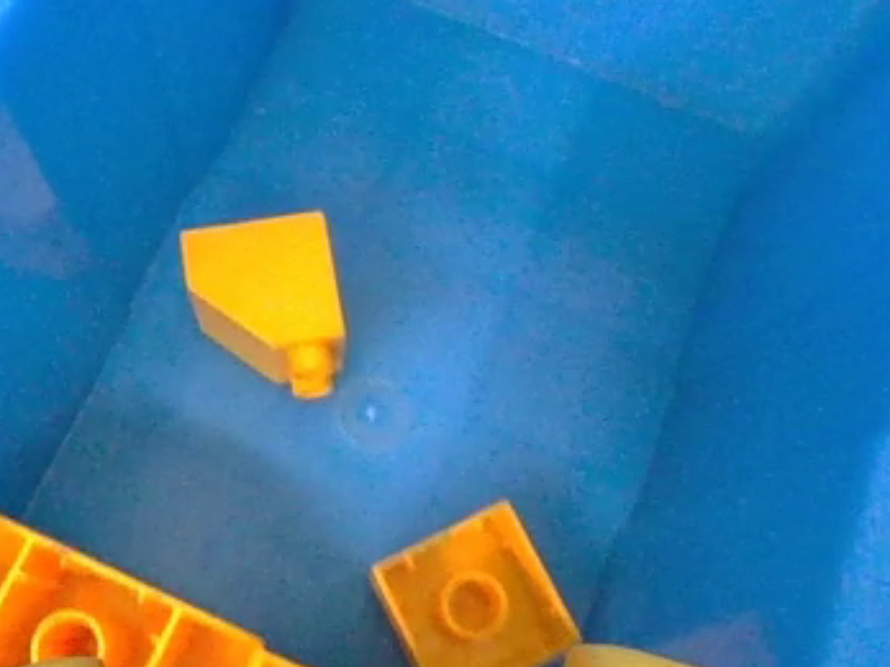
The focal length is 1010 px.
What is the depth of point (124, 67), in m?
0.186
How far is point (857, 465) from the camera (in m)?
0.129
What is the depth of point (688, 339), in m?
0.238
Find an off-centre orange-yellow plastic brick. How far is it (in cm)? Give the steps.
Pixel: (475, 609)
Opposite edges: (403, 643), (545, 572)
Apparent size = sqrt((545 - 403)^2 + (643 - 572)^2) = 159 px
Physical size ≈ 3.2 cm
Distance from the camera = focal length * physical size / apparent size = 1010 * 3.2 / 159 = 20.3 cm
